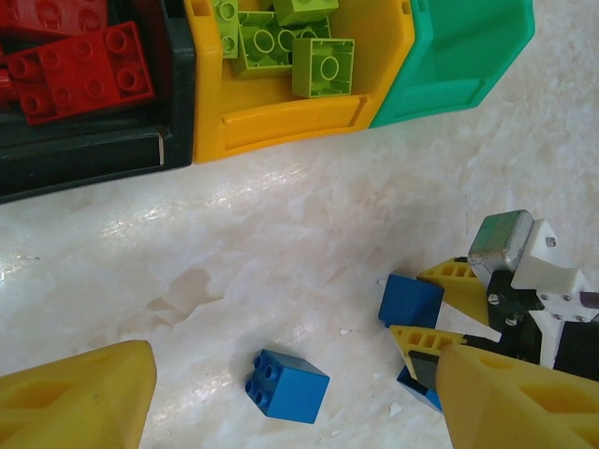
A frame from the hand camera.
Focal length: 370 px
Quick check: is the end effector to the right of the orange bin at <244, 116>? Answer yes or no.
yes
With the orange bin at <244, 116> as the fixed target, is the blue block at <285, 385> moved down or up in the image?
up
